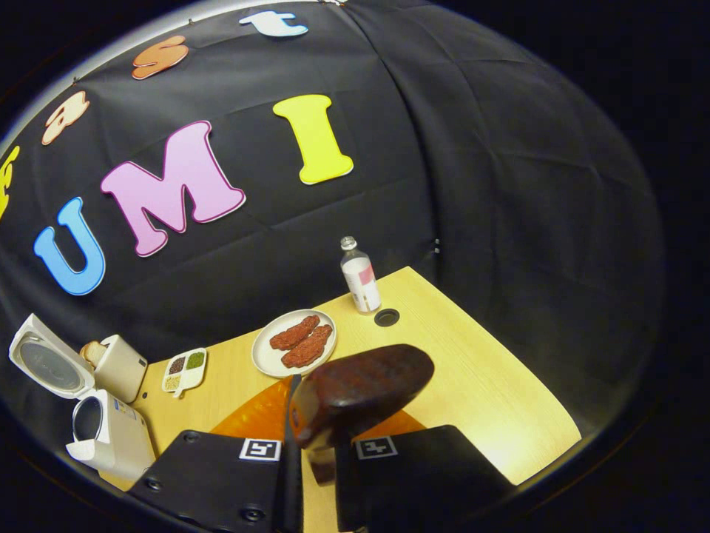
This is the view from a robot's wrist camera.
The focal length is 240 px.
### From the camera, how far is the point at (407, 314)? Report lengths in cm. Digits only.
51.7

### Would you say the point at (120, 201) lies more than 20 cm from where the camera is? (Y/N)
Y.

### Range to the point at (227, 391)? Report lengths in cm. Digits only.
40.8

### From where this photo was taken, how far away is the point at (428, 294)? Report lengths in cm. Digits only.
55.6

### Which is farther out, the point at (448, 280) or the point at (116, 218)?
point at (448, 280)

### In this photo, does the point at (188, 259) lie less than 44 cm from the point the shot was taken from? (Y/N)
N.

